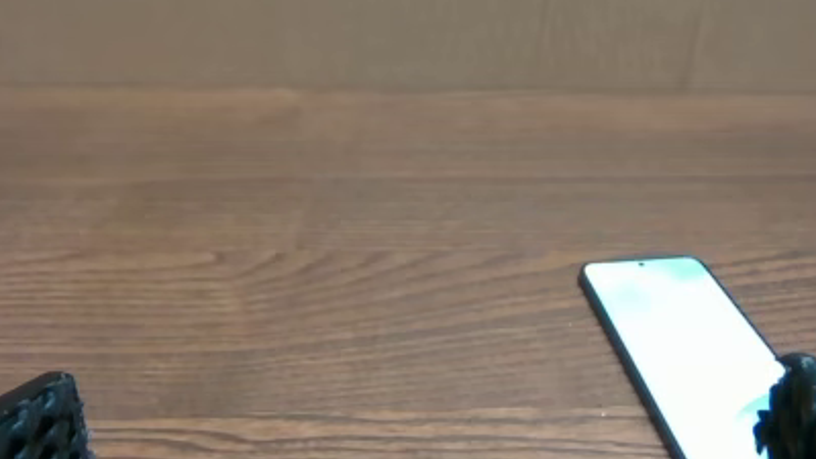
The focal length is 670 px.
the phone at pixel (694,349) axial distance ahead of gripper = 7.4in.
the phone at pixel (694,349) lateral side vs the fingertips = Right.
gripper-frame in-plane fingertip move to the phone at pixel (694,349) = 5.6in right; 6.0in down.
